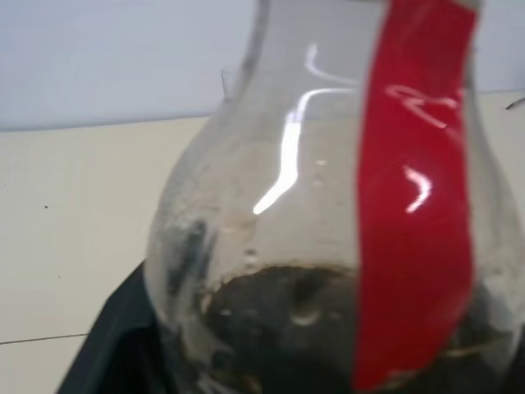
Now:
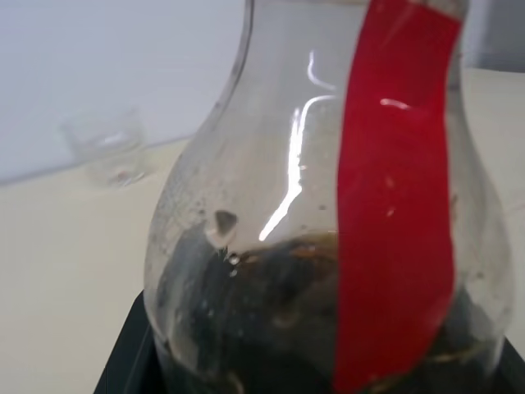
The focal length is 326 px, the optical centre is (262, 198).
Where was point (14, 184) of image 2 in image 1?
[171, 116]
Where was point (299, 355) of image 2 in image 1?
on the gripper
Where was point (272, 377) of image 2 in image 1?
on the gripper
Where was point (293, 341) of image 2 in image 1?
on the gripper
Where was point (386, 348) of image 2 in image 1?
on the gripper
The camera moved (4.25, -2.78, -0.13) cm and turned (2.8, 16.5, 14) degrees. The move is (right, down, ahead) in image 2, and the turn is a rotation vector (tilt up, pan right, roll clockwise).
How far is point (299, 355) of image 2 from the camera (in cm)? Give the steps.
Same point in image 1: it moves with the camera, so can't triangulate
Depth by eye ≈ 6.0 cm
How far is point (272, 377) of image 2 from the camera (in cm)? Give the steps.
Same point in image 1: it moves with the camera, so can't triangulate
Depth by eye ≈ 5.9 cm
